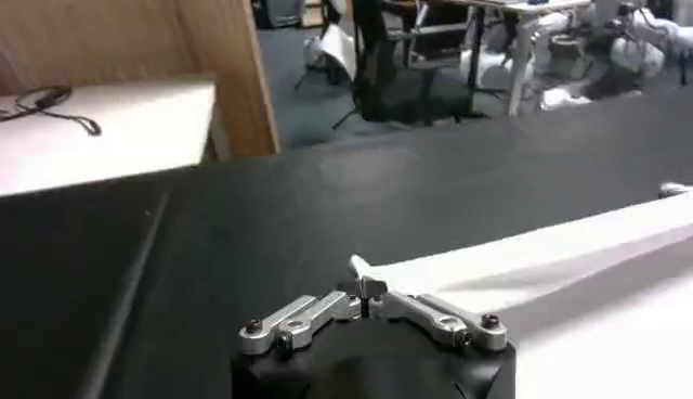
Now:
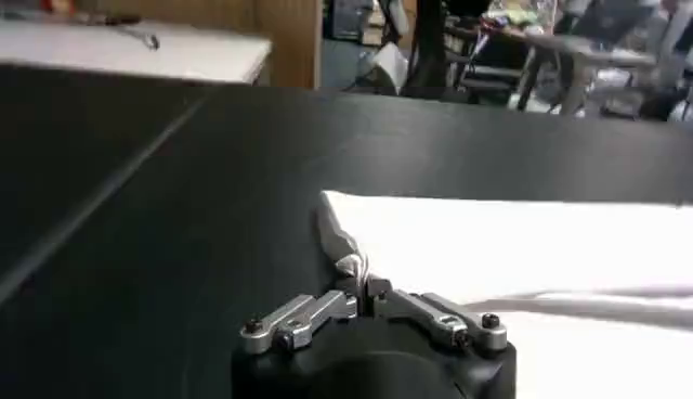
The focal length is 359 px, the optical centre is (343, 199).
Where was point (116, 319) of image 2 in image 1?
out of view
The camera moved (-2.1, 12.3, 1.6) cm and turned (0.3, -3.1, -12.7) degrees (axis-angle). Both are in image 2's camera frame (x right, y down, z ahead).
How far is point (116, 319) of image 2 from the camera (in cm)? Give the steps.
Match in image 1: out of view, so can't triangulate
Depth ≈ 19.4 cm
